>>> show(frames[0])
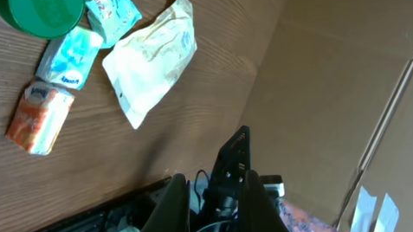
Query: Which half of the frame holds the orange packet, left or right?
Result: left
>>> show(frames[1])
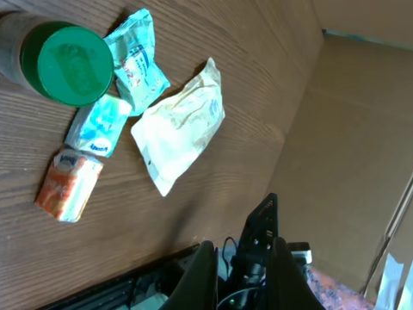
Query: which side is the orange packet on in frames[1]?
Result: left
